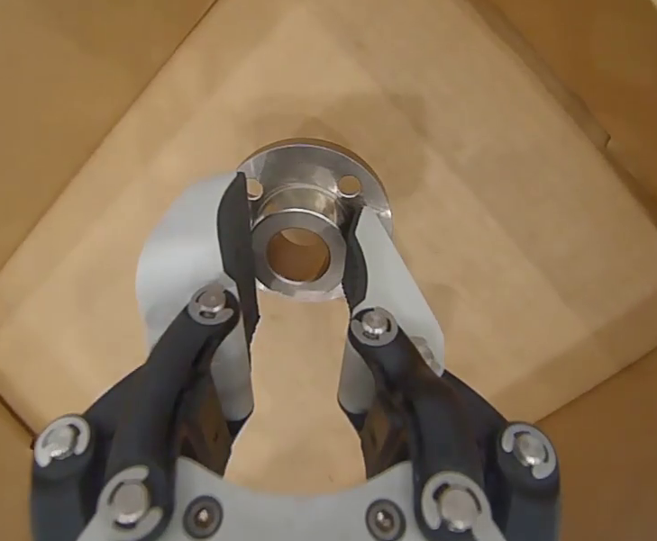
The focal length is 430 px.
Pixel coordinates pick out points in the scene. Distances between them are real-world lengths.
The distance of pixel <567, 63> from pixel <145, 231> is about 164 millimeters.
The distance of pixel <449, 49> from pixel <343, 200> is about 66 millimeters.
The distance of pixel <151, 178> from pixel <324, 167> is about 86 millimeters.
